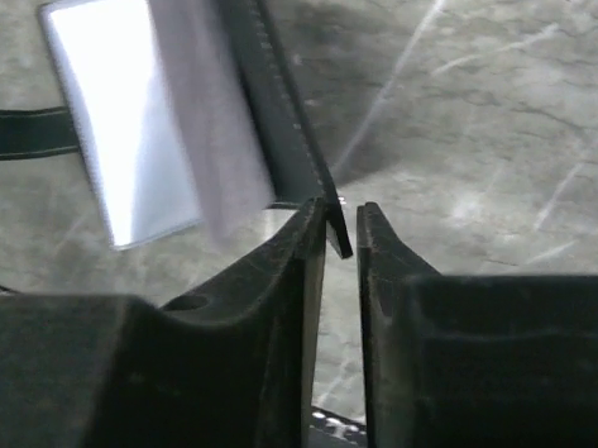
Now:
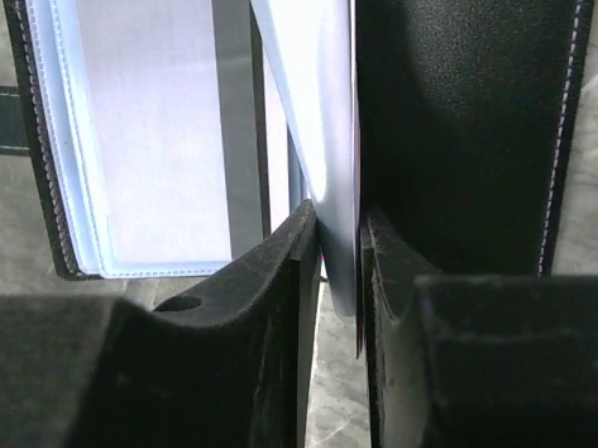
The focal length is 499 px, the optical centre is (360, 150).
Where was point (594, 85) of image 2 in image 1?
[425, 24]
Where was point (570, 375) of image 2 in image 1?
on the gripper
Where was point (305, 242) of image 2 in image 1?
on the gripper
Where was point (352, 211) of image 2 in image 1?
moved
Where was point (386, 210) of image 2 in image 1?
moved
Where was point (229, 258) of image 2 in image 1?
[194, 197]
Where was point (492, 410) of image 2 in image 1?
on the gripper
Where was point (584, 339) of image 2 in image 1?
on the gripper
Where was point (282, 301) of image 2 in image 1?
on the gripper
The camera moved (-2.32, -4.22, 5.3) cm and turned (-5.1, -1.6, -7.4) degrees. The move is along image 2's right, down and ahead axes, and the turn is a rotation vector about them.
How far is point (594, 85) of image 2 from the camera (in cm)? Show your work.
Same point in image 1: (425, 24)
Lens distortion: small
With the camera's turn undone = (425, 24) rotated by (5.1, 1.6, 7.4) degrees = (460, -14)
Parallax in x = 460 − 594 = -134 px
Pixels from centre = 460 − 360 = 100 px
Depth = (focal length × move right − pixels from centre × move ahead) ÷ parallax = (499 × (-2.32) − 100 × 5.3) ÷ (-134) = (-1157.68 − 530) ÷ (-134) = -1687.68 ÷ (-134) = 12.6 cm
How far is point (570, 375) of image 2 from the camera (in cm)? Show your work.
Same point in image 1: it moves with the camera, so can't triangulate
Depth by eye ≈ 3.0 cm
